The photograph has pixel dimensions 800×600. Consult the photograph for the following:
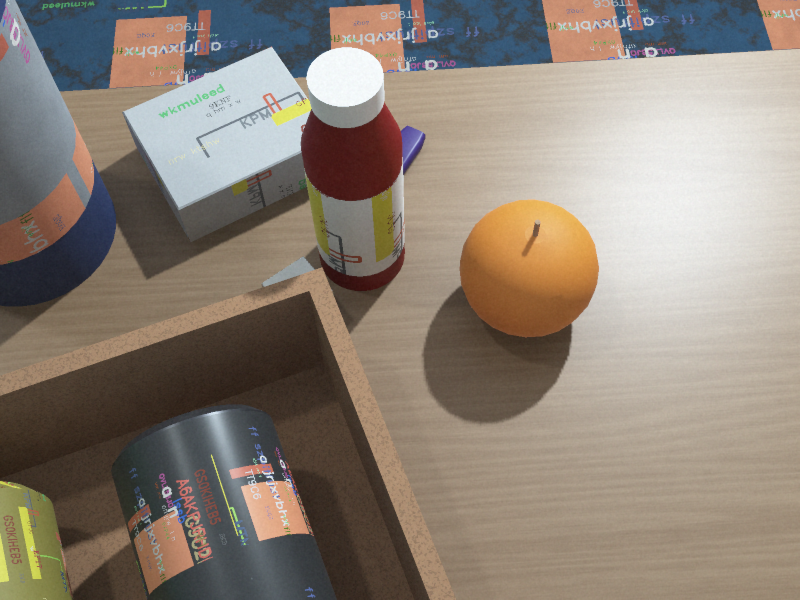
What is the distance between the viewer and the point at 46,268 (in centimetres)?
46.7

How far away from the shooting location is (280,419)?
1.486 ft

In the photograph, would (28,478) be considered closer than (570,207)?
Yes

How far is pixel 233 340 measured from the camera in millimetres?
414

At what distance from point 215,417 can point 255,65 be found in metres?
0.227

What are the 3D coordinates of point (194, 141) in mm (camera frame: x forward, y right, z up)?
(496, -104, 80)

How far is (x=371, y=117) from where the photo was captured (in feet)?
1.265

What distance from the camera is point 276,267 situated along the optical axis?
1.626 ft

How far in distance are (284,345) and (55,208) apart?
0.122 metres

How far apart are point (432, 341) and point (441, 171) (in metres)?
0.101

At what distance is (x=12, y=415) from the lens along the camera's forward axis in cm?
39.9

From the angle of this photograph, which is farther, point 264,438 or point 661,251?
point 661,251

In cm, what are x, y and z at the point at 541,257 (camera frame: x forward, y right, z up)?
(42.8, 6.2, 1.9)

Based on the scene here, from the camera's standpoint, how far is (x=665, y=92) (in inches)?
21.47

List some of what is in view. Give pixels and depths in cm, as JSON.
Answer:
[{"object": "bottle", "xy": [354, 171], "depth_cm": 40.3}]

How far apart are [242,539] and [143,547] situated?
40 mm

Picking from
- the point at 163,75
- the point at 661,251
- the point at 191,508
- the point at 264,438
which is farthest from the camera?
the point at 163,75

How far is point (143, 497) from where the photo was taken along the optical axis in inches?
14.15
